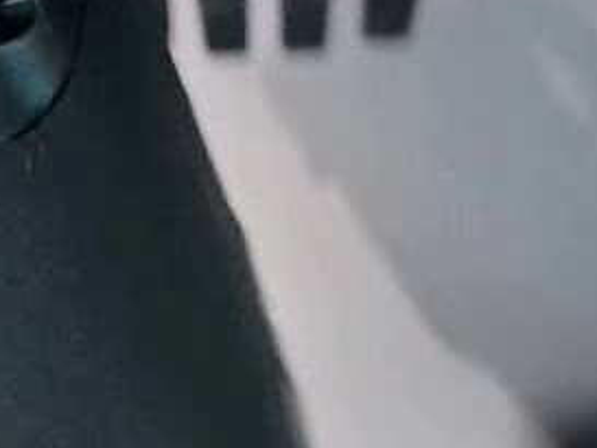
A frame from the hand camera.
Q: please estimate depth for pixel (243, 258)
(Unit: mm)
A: It's 92 mm away.
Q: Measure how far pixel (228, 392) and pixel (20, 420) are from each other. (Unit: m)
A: That's roughly 0.027 m.
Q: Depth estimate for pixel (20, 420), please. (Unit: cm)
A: 8.2 cm, roughly.
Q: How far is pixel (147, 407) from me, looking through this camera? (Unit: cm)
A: Maybe 8.7 cm.
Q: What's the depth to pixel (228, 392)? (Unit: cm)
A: 9.1 cm, roughly.
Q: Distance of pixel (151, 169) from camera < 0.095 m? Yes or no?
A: Yes.
